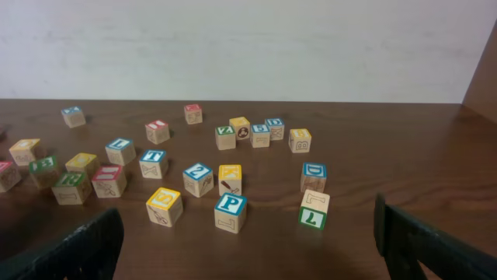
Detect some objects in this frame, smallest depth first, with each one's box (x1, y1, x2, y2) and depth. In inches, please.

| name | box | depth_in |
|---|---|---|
| wooden alphabet block | [214, 193, 247, 233] | 11.1 |
| wooden alphabet block | [146, 187, 183, 227] | 11.2 |
| wooden alphabet block | [299, 190, 330, 230] | 11.6 |
| wooden alphabet block | [52, 173, 92, 205] | 12.2 |
| wooden alphabet block | [92, 166, 127, 198] | 12.7 |
| wooden alphabet block | [183, 163, 214, 198] | 12.8 |
| wooden alphabet block | [218, 165, 242, 195] | 13.1 |
| wooden alphabet block | [301, 163, 327, 193] | 13.3 |
| wooden alphabet block | [29, 156, 59, 190] | 13.3 |
| wooden alphabet block | [140, 150, 169, 179] | 14.0 |
| wooden alphabet block | [9, 138, 45, 166] | 14.8 |
| wooden alphabet block | [106, 138, 136, 166] | 14.9 |
| wooden alphabet block | [289, 128, 311, 153] | 16.8 |
| wooden alphabet block | [215, 126, 236, 150] | 17.0 |
| wooden alphabet block | [145, 120, 170, 145] | 17.4 |
| wooden alphabet block | [229, 117, 250, 140] | 17.9 |
| wooden alphabet block | [266, 118, 284, 141] | 18.0 |
| wooden alphabet block | [61, 107, 85, 128] | 19.2 |
| wooden alphabet block | [184, 104, 203, 124] | 20.0 |

